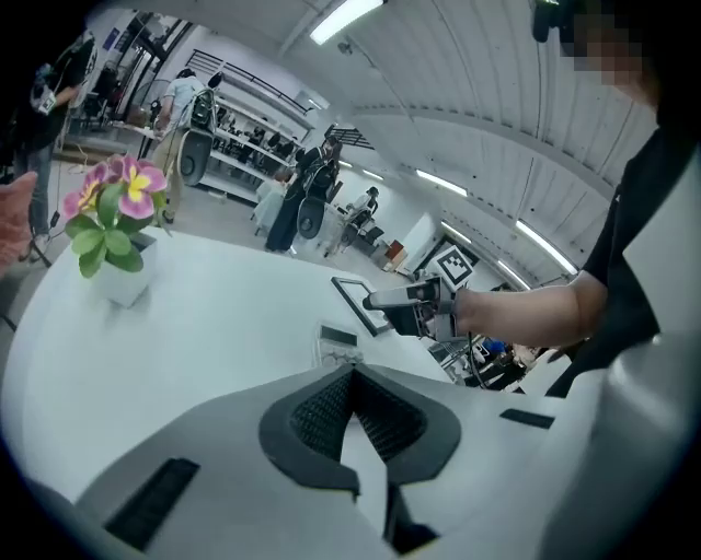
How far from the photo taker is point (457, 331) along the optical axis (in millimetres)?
250

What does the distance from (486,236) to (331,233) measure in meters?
4.257

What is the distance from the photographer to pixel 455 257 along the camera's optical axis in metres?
0.259

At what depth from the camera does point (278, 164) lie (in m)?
2.506

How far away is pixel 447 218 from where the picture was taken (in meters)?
4.471

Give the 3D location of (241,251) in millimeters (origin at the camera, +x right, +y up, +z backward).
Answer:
(-233, 65, -316)

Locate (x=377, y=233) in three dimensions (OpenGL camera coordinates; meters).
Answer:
(0.828, 1.449, -4.873)

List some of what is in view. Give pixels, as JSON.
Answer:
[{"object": "potted flower", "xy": [110, 219]}]

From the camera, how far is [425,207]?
435.4cm

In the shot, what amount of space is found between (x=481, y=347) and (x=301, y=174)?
4.142m

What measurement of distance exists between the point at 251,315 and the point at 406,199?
213.50 inches

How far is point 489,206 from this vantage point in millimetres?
2630

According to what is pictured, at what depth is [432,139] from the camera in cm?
218.3

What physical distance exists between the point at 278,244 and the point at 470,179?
3.560m

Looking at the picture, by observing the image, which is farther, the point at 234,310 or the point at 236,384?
the point at 234,310

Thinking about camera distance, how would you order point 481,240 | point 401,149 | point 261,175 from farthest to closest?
point 481,240 → point 401,149 → point 261,175

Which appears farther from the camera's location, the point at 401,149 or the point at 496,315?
the point at 401,149

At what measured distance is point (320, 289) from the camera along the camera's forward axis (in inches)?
15.93
